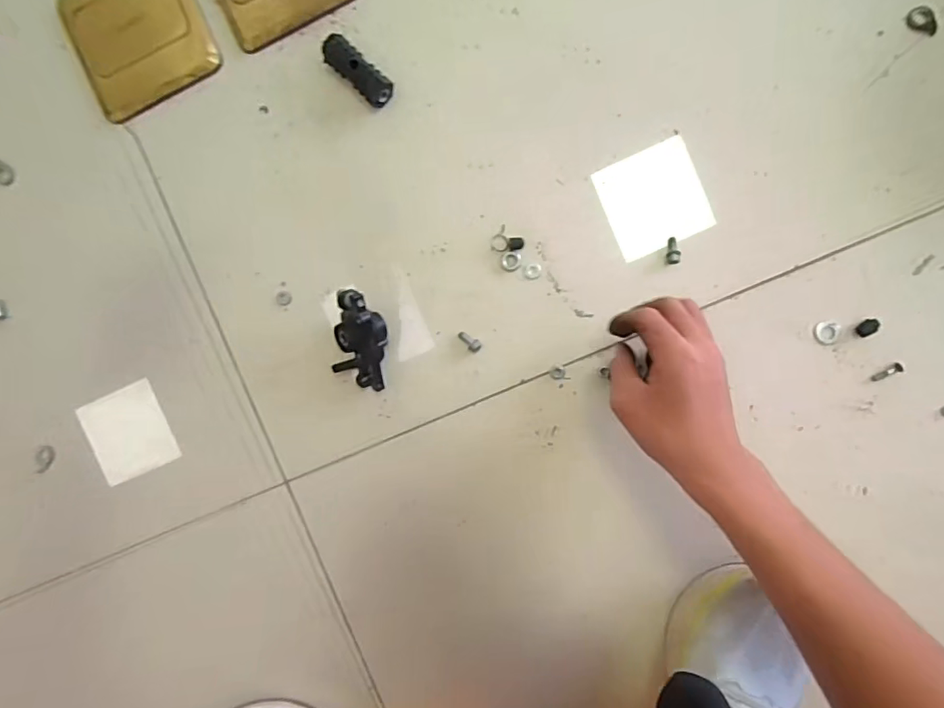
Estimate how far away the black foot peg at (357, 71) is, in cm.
44.1
